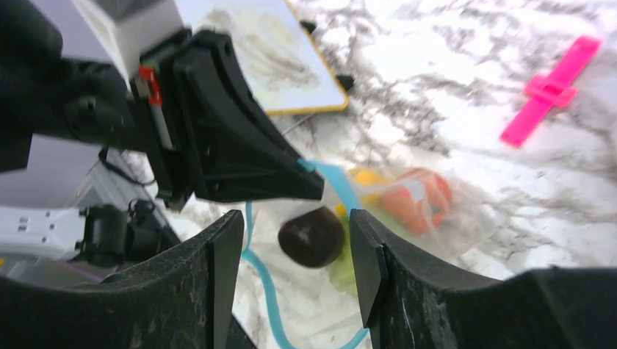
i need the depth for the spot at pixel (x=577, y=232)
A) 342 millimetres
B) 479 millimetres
A
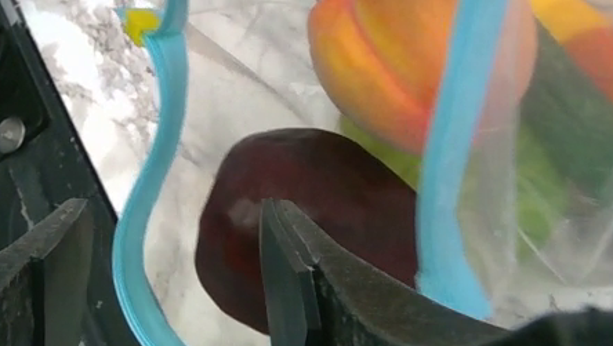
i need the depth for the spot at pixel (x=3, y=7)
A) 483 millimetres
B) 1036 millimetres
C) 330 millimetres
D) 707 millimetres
A
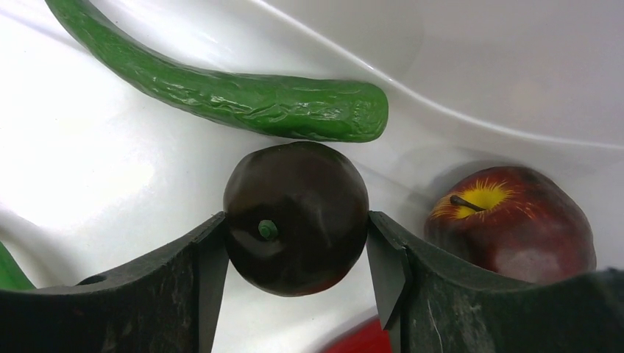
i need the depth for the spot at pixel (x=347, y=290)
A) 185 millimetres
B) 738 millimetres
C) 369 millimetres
A
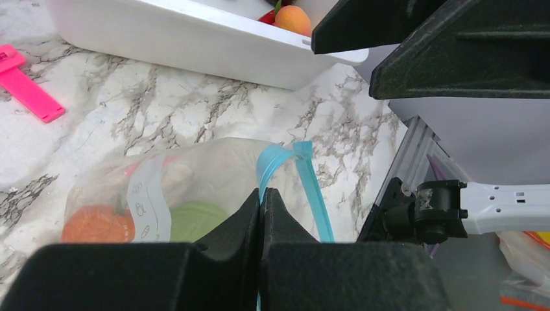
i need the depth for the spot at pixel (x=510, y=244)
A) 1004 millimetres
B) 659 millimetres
B
